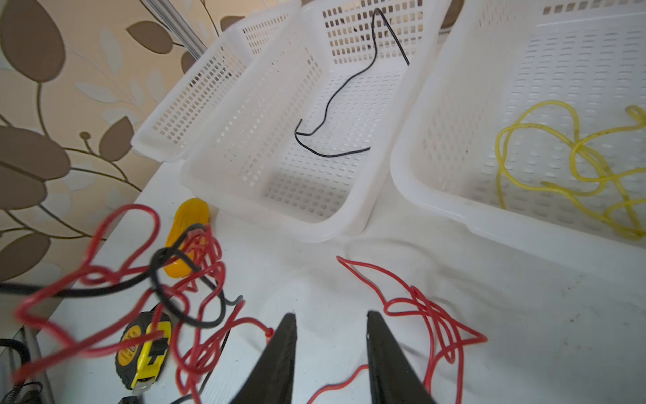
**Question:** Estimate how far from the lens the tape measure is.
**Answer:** 269 mm, roughly.

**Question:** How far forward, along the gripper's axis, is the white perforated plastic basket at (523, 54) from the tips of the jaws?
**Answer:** About 257 mm along the axis.

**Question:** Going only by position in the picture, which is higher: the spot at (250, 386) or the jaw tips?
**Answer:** The jaw tips are higher in the picture.

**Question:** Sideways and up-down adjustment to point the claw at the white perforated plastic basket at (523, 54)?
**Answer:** The move is 240 mm to the right and 108 mm up.

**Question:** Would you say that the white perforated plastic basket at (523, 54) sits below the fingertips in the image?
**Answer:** No.

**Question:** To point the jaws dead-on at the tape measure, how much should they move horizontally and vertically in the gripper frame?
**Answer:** Jog 225 mm to the left and 197 mm down.

